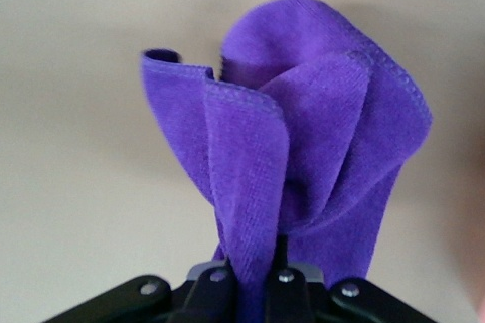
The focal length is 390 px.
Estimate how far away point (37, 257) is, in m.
0.38
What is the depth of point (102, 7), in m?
0.27
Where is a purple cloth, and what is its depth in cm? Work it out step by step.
Position in the image: (297, 144)
Edges: (203, 194), (429, 113)
Apparent size = sqrt((429 - 203)^2 + (194 - 113)^2) = 240 px
True size: about 8.8 cm
Depth = focal length * true size / apparent size = 390 * 8.8 / 240 = 14.3 cm
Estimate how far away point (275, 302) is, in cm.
10.2
